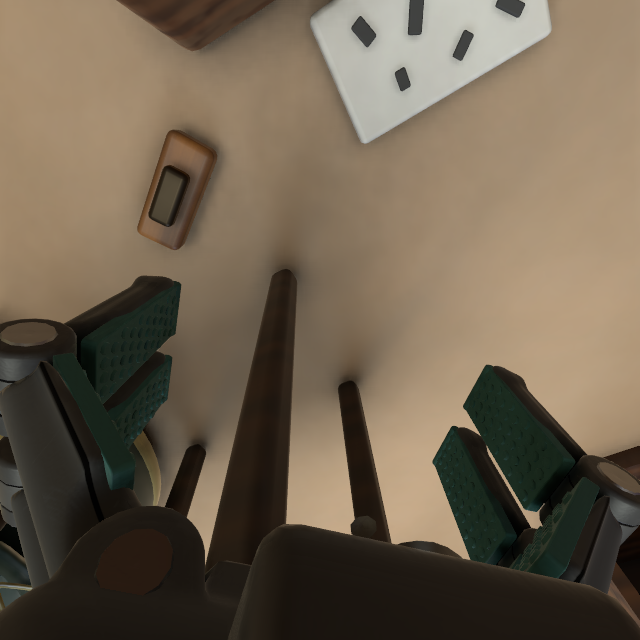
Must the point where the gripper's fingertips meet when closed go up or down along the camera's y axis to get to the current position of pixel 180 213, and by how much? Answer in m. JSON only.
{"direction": "up", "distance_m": 0.139}

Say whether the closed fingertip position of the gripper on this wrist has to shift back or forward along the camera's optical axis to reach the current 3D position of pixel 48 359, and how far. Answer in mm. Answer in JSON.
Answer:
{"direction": "back", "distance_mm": 64}

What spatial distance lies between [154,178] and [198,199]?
1.82 inches

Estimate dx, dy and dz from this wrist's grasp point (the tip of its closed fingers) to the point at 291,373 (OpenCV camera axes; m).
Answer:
(-0.022, 0.018, 0.135)

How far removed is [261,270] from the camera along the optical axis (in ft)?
1.46

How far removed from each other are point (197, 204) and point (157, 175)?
1.82 inches

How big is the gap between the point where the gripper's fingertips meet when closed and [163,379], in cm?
5.8

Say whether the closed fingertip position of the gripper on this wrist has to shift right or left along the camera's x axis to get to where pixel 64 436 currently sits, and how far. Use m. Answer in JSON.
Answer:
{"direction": "left", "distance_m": 0.042}

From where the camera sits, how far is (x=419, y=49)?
328mm

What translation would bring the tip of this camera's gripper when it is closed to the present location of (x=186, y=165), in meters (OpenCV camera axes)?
(-0.137, -0.182, 0.222)

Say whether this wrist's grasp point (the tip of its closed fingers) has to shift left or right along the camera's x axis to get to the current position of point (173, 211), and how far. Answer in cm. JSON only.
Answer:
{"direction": "left", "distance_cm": 15.2}

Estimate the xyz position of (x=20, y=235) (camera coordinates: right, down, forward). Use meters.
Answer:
(-0.355, -0.100, 0.412)

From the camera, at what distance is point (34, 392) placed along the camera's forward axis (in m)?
0.07

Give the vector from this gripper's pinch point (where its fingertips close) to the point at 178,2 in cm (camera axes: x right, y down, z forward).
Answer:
(-9.4, -23.3, 9.6)

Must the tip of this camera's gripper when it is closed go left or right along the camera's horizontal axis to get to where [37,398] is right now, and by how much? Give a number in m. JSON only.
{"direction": "left", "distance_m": 0.052}

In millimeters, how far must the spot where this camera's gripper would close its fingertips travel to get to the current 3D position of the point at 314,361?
382

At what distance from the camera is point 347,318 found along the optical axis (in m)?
0.48

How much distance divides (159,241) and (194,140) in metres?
0.12

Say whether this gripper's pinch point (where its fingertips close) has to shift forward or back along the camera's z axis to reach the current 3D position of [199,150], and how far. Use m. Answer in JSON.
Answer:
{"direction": "forward", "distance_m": 0.217}

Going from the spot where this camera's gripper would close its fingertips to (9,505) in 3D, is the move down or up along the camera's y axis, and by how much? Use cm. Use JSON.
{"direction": "down", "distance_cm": 2.0}
